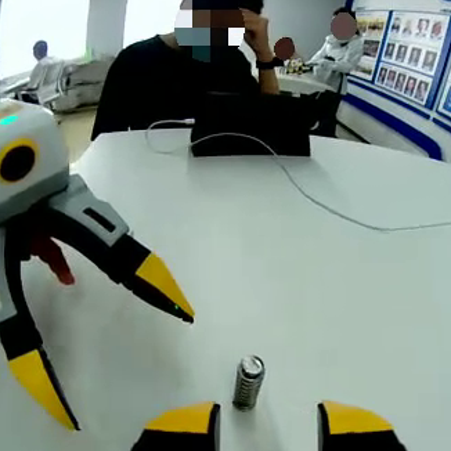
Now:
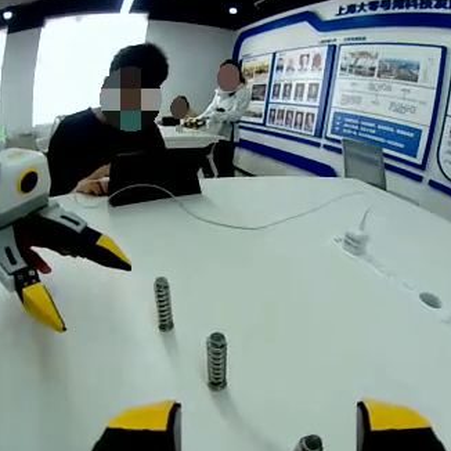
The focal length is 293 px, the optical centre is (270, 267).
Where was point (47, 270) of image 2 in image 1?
[70, 281]
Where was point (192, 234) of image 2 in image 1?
[297, 223]
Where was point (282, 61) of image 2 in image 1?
[399, 21]
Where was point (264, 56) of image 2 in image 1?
[380, 12]
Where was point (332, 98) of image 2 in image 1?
[449, 72]
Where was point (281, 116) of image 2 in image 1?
[392, 78]
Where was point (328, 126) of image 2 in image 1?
[441, 100]
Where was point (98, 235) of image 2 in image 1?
[144, 254]
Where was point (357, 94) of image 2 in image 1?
out of view
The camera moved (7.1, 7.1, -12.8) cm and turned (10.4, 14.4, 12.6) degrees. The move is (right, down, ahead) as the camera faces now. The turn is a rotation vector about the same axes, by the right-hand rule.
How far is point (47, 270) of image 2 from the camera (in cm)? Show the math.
In image 1: (70, 281)
Lens distortion: too large to triangulate
Estimated depth ≈ 25.7 cm
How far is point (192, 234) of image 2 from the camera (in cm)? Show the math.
In image 1: (297, 223)
Lens distortion: small
With the camera's turn undone = (297, 223) rotated by (-10.4, -14.4, -12.6) degrees = (219, 279)
Shift in y = 279 − 234 = 45 px
Pixels from centre = 279 − 267 = 12 px
Depth = (focal length × move down − pixels from centre × move ahead) ÷ shift = (293 × 7.1 − 12 × (-12.8)) ÷ 45 = (2080.3 − (-153.6)) ÷ 45 = 2233.9 ÷ 45 = 49.6 cm
